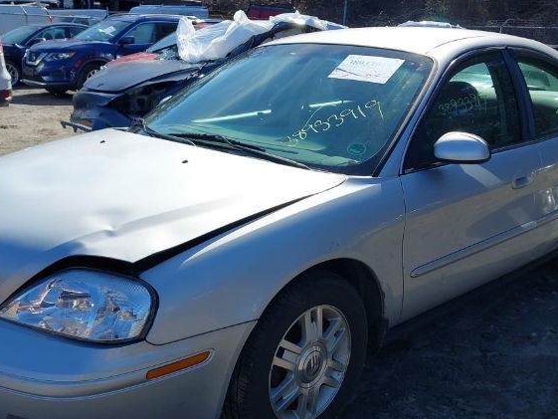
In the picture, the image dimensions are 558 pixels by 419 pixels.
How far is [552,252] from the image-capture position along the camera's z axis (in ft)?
14.4

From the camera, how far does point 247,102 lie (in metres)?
3.66

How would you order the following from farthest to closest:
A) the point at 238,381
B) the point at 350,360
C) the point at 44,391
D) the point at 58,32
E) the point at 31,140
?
the point at 58,32 → the point at 31,140 → the point at 350,360 → the point at 238,381 → the point at 44,391

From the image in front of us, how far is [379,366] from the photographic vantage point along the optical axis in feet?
11.8

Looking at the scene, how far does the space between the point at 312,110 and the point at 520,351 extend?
1.79 meters

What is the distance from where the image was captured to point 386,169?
10.00 ft

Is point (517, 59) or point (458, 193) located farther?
point (517, 59)

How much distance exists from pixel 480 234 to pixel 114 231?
6.40ft

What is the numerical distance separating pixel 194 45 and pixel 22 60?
7.63 metres

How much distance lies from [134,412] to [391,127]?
1718 mm

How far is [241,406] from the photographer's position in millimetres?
2515

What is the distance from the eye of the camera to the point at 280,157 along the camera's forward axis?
10.2 ft

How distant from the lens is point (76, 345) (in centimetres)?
218

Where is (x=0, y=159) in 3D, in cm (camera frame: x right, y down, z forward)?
(-136, -24, 335)

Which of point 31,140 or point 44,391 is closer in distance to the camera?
point 44,391

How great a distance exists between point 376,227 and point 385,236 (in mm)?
78

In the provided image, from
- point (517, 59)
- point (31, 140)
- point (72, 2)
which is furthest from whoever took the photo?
point (72, 2)

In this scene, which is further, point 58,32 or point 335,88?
point 58,32

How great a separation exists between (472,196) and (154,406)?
6.25ft

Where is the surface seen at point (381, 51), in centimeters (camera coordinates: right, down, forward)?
(52, -80, 361)

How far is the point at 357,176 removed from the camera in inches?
118

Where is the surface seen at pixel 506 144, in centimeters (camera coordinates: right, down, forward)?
(121, -34, 375)

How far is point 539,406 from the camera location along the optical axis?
10.9 feet
